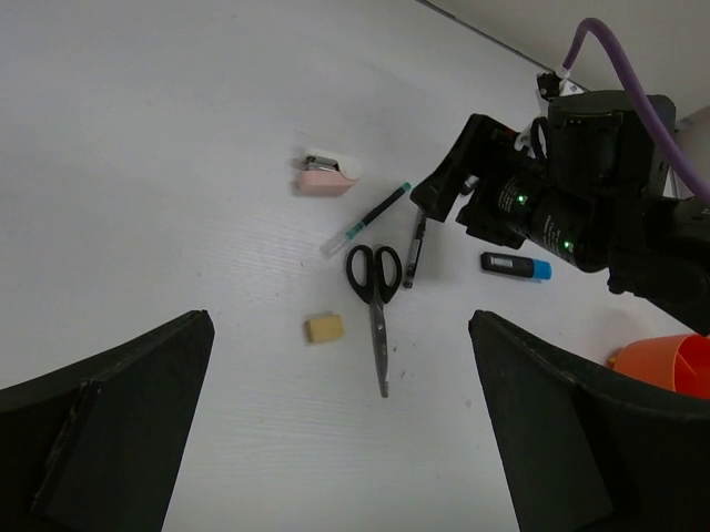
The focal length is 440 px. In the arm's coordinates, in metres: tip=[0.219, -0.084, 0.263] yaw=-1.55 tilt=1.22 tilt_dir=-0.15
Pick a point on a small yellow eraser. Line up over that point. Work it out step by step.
Small yellow eraser: pixel (322, 329)
Where the gripper would land: (225, 371)
Offset right in the image ~ 0.084 m
Offset up in the image ~ 0.040 m
Image right, in the arm's axes = (cos(yaw), sin(yaw)) = (cos(-1.55), sin(-1.55)) = (0.021, -1.000)
Image up, in the arm's axes = (-sin(yaw), cos(yaw)) = (1.000, 0.021)
Move = offset right * image right + offset up * image up = 0.084 * (0.021, -1.000) + 0.040 * (1.000, 0.021) = (0.042, -0.083) m
Target = tip + move = (0.219, -0.084) + (0.042, -0.083) = (0.261, -0.167) m
Length of the move = sqrt(0.042**2 + (-0.083)**2) = 0.093 m
Lined up before the move (within 0.02 m)? 0.093 >= 0.02, so no
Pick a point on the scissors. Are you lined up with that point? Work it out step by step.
Scissors: pixel (375, 293)
Where the gripper would land: (225, 371)
Offset right in the image ~ 0.144 m
Offset up in the image ~ 0.084 m
Image right, in the arm's axes = (cos(yaw), sin(yaw)) = (cos(-1.55), sin(-1.55)) = (0.021, -1.000)
Image up, in the arm's axes = (-sin(yaw), cos(yaw)) = (1.000, 0.021)
Move = offset right * image right + offset up * image up = 0.144 * (0.021, -1.000) + 0.084 * (1.000, 0.021) = (0.087, -0.142) m
Target = tip + move = (0.219, -0.084) + (0.087, -0.142) = (0.306, -0.226) m
Length of the move = sqrt(0.087**2 + (-0.142)**2) = 0.167 m
Lined up (within 0.02 m)? 0.167 >= 0.02, so no
